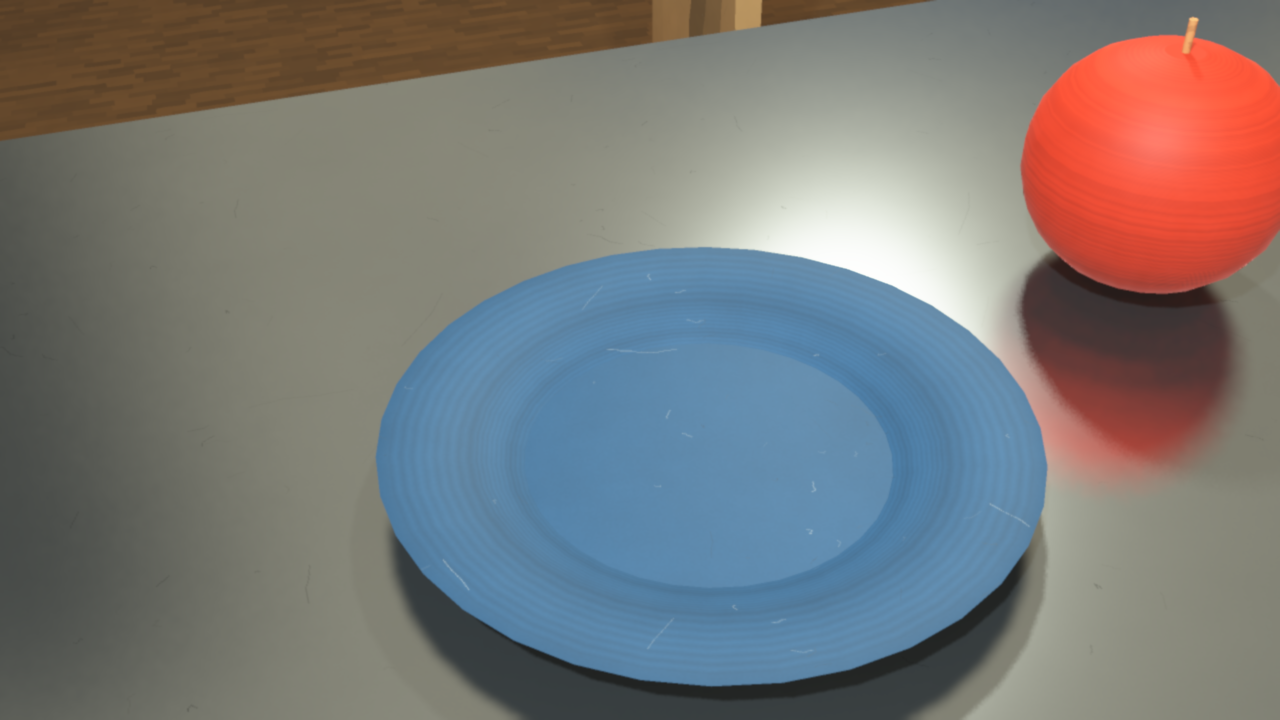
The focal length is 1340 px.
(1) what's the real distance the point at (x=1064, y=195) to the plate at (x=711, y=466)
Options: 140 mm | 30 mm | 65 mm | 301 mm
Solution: 140 mm
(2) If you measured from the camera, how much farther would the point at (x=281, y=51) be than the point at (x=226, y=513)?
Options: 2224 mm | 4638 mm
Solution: 2224 mm
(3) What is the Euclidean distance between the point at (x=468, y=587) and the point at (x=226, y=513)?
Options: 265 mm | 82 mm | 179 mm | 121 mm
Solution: 82 mm
